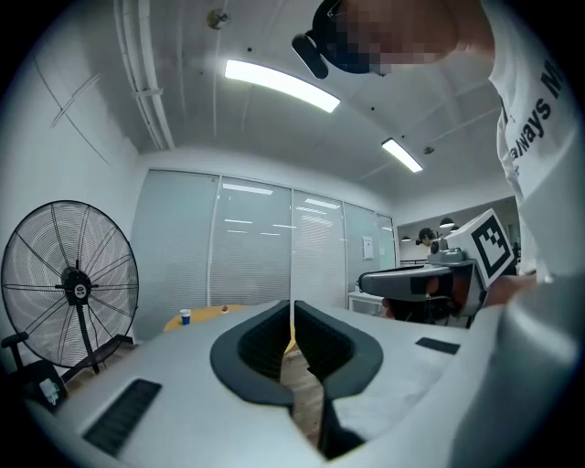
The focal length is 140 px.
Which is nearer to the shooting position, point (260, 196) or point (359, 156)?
point (260, 196)

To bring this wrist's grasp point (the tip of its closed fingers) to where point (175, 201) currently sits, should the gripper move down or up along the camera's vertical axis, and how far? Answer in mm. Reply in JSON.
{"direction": "up", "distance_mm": 491}

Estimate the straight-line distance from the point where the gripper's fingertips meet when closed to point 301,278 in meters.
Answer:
2.06

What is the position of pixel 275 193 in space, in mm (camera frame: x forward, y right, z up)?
(2152, -278, 652)

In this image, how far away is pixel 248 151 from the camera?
2079mm

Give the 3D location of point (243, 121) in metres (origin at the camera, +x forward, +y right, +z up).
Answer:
(1.900, -0.844, 1.936)

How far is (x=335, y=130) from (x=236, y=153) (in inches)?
76.50

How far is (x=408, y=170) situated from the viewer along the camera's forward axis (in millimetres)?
3120

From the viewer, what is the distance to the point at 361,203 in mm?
3043

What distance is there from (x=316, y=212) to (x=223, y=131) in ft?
7.29

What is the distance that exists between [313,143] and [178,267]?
3273mm

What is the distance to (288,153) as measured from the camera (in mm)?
2398

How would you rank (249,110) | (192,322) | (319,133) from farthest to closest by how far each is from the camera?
(319,133) > (249,110) > (192,322)

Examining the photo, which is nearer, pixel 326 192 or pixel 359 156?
pixel 326 192

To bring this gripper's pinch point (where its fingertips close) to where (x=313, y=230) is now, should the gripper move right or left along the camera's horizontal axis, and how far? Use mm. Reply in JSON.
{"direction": "right", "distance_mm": 350}

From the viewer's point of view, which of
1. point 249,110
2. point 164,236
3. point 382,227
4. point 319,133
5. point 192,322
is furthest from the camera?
point 382,227

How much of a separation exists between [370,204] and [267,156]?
2.70m

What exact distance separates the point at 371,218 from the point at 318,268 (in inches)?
77.65

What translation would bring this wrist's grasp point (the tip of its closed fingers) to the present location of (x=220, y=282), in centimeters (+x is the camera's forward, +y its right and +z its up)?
(149.6, -93.8, -58.1)

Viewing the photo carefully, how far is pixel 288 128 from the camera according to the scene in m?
2.31

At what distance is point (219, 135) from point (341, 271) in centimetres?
322.6

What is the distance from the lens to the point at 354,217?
2.83 metres

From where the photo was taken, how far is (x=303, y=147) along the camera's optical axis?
2558mm

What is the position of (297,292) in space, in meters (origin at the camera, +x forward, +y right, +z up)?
(1.999, 0.070, -0.901)

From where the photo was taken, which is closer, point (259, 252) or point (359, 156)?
point (259, 252)

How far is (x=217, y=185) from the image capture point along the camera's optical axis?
5.882 feet

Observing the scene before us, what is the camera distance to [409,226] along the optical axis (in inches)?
144.08
